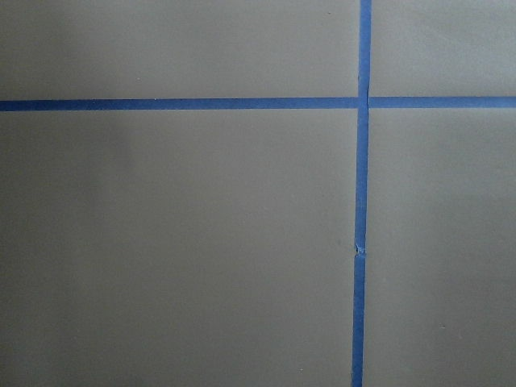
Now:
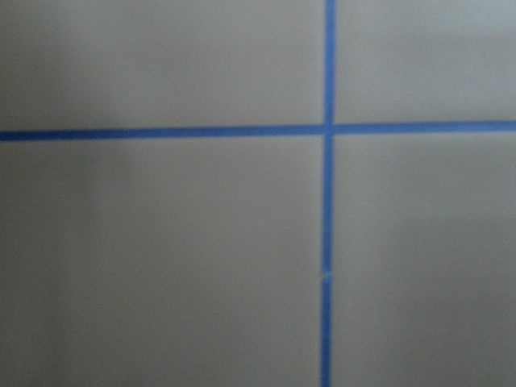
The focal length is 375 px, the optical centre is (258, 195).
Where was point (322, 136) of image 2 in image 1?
[356, 109]
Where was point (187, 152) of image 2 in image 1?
[207, 125]
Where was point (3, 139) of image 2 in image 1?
[2, 109]
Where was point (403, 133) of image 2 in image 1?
[443, 106]
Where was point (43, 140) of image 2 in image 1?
[47, 110]
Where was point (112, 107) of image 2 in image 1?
[124, 74]
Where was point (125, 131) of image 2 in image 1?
[138, 101]
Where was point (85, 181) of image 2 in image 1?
[93, 156]
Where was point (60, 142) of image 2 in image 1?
[66, 112]
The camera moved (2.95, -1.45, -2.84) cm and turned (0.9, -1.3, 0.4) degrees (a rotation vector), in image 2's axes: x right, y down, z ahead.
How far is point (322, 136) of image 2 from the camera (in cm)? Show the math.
Same point in image 1: (356, 109)
Lens distortion: small
Without the rotation = (356, 109) rotated by (-0.9, 1.3, -0.4) degrees = (364, 114)
Disparity in x = 364 - 322 = 42 px
Pixels from centre = 364 - 258 = 106 px
Depth = (focal length * move right - pixels from centre * move ahead) / disparity = (375 * 2.95 - 106 * (-2.84)) / 42 = (1106.25 - (-301.04)) / 42 = 1407.29 / 42 = 33.5 cm
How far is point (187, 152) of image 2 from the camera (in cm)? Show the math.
Same point in image 1: (207, 125)
Lens distortion: small
Without the rotation = (207, 125) rotated by (-0.9, 1.3, -0.4) degrees = (215, 132)
Disparity in x = 215 - 187 = 28 px
Pixels from centre = 215 - 258 = -43 px
Depth = (focal length * move right - pixels from centre * move ahead) / disparity = (375 * 2.95 - (-43) * (-2.84)) / 28 = (1106.25 - 122.12) / 28 = 984.13 / 28 = 35.1 cm
